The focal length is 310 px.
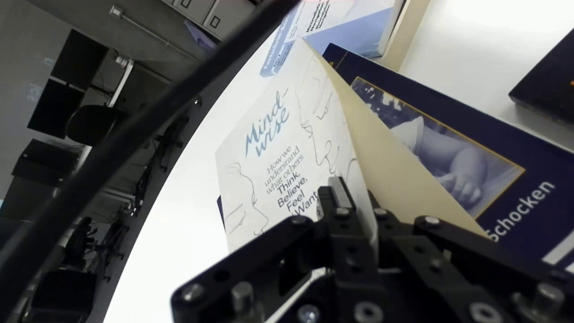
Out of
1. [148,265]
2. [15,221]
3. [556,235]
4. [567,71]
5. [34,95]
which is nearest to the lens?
[556,235]

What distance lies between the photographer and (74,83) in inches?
120.18

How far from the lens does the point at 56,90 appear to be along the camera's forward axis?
3.031 metres

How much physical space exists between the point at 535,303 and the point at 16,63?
3.921m

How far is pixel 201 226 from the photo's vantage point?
46.9 centimetres

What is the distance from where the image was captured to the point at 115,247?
11.875 feet

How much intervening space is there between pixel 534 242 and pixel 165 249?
53.8 centimetres

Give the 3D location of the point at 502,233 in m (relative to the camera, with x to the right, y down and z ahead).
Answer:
(0.095, 0.031, 0.133)

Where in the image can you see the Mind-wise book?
(277, 147)

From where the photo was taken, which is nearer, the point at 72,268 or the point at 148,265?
the point at 148,265

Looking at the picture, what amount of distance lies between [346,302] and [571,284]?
65 millimetres

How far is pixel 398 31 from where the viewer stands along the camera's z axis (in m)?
0.277

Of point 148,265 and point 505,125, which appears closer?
point 505,125

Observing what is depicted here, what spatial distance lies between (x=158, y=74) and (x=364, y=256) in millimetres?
3542

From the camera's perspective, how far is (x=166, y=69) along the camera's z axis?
321.4 centimetres

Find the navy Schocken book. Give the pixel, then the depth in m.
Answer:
(506,147), 0.144 m

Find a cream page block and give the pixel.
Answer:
(389, 166)

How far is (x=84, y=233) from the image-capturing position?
10.737 ft

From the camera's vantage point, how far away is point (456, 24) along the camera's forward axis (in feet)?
0.837

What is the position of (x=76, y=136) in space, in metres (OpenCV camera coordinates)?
(-1.825, -0.218, 2.726)
